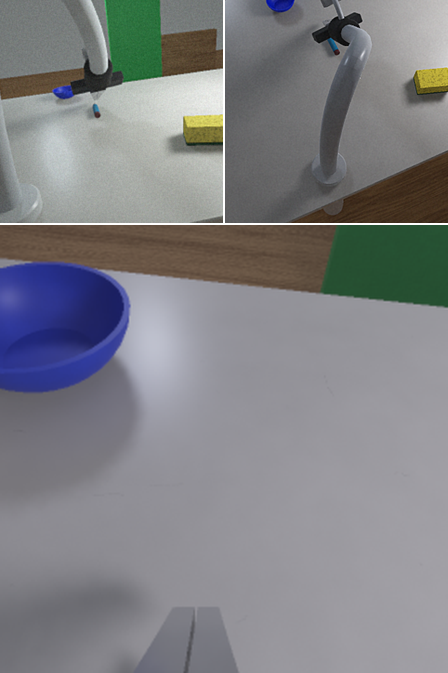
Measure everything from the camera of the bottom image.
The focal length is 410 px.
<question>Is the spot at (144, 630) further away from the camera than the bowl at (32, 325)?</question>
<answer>no</answer>
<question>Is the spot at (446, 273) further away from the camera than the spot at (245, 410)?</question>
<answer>yes</answer>
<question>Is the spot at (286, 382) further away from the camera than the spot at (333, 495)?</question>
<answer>yes</answer>
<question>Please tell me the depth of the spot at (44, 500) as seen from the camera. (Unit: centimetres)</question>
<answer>17.3 centimetres</answer>
